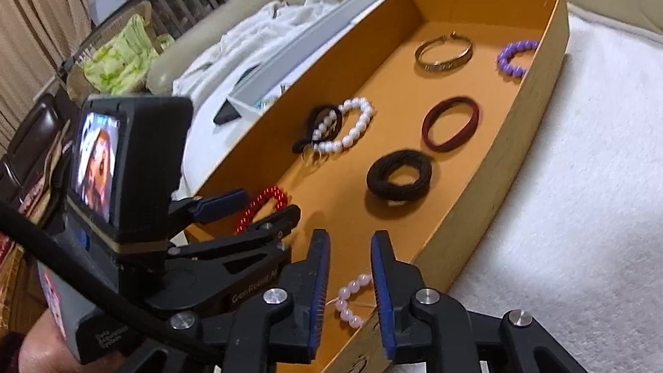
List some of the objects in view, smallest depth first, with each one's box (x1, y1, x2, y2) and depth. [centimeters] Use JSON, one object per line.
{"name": "white bead bracelet", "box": [334, 273, 372, 329], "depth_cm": 16.8}
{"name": "dark red bangle", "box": [422, 96, 479, 153], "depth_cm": 21.4}
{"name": "black hair tie", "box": [367, 149, 432, 202], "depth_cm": 21.5}
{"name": "purple bead bracelet", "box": [497, 40, 540, 78], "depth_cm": 23.8}
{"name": "gold bangle", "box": [415, 32, 473, 72], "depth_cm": 26.9}
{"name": "white bead bracelet", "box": [312, 98, 375, 157], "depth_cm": 27.8}
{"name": "black hair tie", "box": [292, 104, 342, 155], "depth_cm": 30.2}

